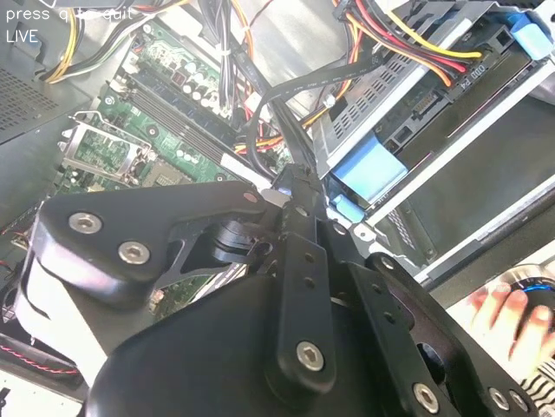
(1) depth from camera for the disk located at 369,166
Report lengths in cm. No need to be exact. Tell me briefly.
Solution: Approximately 17cm.
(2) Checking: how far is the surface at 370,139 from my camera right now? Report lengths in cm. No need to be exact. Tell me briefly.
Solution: Estimated at 17cm.
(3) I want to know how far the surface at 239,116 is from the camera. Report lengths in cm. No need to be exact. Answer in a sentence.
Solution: The camera is 26cm from the surface at 239,116.
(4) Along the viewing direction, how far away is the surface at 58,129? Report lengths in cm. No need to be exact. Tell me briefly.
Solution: 28cm.
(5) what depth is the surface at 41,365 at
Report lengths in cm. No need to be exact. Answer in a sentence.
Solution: I'd estimate 25cm.
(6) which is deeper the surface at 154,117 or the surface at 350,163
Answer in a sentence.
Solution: The surface at 154,117 is further away.
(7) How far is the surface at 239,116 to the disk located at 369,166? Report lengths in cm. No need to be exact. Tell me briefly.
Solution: About 13cm apart.
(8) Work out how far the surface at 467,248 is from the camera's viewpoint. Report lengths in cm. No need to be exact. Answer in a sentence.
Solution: I'd estimate 18cm.
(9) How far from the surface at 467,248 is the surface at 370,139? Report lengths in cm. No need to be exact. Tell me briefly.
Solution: About 8cm, straight-line.
